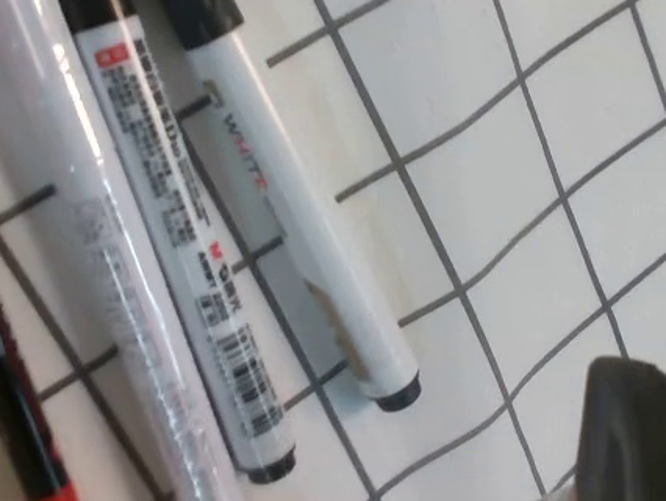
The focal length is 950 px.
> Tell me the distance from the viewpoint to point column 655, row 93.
31.4 cm
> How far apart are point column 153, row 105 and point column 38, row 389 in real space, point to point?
7.6 cm
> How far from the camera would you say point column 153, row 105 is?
22.7 cm
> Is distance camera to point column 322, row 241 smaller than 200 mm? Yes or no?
no
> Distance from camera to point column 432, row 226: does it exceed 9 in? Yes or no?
yes
